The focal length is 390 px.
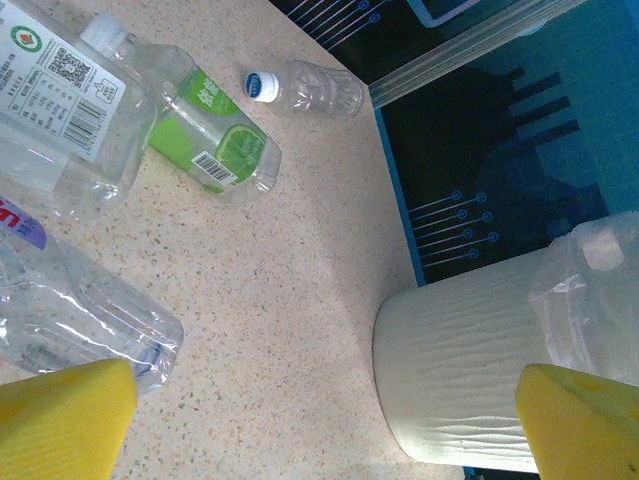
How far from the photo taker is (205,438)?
0.262m

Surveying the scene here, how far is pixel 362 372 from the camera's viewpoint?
0.445m

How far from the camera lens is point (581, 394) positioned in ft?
0.238

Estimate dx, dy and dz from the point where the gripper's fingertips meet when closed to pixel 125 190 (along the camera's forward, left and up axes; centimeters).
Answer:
(11.8, 10.7, 6.1)

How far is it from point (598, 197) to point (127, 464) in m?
0.680

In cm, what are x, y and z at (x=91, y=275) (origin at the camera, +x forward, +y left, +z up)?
(18.6, 11.0, -1.7)

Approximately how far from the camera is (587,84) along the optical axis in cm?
60.6

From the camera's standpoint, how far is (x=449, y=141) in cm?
72.6

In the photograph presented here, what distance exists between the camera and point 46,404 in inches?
2.68

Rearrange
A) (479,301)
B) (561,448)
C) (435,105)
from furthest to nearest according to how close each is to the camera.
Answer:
(435,105), (479,301), (561,448)

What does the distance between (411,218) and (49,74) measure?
25.48 inches

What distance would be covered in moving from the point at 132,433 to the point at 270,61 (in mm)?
423

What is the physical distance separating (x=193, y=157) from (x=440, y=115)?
583 millimetres

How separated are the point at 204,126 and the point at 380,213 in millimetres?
399

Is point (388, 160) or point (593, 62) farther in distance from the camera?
point (388, 160)

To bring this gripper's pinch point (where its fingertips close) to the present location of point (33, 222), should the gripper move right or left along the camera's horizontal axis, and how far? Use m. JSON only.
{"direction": "left", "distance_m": 0.129}

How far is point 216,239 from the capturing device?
32.3 cm

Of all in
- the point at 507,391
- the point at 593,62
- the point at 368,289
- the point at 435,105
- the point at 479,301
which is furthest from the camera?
the point at 435,105

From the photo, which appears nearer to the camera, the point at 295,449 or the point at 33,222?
the point at 33,222

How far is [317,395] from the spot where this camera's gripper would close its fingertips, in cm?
29.8

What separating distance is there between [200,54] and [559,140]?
56.3 centimetres

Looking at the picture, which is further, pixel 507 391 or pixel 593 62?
pixel 593 62

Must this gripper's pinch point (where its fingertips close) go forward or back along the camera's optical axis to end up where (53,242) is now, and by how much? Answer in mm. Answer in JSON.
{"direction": "forward", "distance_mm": 83}

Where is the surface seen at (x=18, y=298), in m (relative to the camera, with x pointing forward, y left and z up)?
(0.160, 0.126, -0.025)

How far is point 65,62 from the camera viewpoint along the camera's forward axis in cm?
20.2

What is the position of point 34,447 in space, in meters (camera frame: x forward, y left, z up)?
(0.064, 0.047, -0.034)

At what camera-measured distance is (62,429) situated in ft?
0.229
